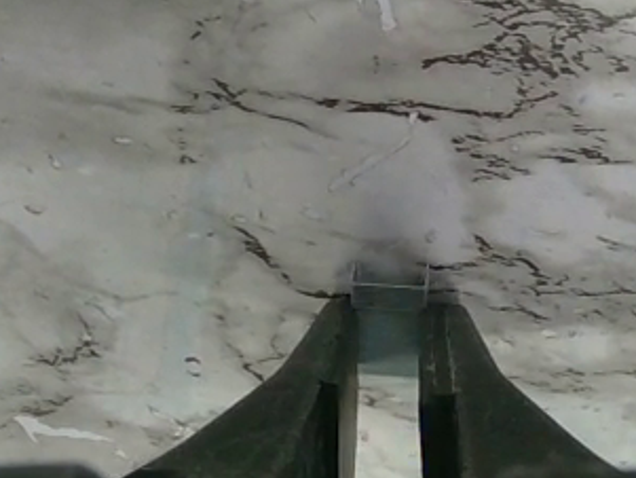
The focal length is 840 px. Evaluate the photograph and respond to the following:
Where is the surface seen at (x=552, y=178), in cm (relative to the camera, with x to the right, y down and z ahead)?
(3.6, -0.9, 12.6)

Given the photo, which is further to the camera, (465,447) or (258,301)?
(258,301)

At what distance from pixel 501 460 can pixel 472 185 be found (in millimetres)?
59

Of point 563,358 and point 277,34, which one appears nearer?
point 277,34

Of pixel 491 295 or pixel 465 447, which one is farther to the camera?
pixel 491 295

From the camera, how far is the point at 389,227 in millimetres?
137

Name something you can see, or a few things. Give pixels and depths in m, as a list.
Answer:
- staples (387, 282): 0.146 m

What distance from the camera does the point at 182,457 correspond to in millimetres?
85

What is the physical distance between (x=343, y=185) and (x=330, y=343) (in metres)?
0.03

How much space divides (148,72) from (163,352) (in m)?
0.06

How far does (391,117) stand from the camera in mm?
123

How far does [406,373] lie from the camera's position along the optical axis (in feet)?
0.53

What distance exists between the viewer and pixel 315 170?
131mm

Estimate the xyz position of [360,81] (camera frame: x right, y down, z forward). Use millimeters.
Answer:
(6, -23, 119)

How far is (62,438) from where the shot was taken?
19.2cm

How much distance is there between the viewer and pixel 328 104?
0.403 ft

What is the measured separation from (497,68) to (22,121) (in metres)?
0.07

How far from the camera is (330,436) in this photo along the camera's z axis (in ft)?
0.33
